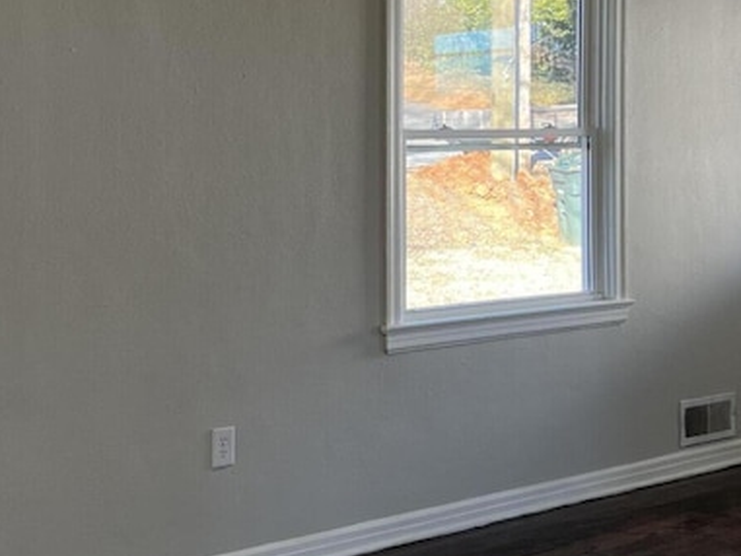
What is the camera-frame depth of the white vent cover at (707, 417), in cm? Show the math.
Opposite edges: (679, 420), (735, 420)
True size across the line of sight ≈ 23.0 cm
Size in pixels = 735 − 679 = 56 px
Focal length ≈ 1240 px
Depth = focal length × true size ÷ size in pixels = 1240 × 23.0 ÷ 56 = 509.3 cm
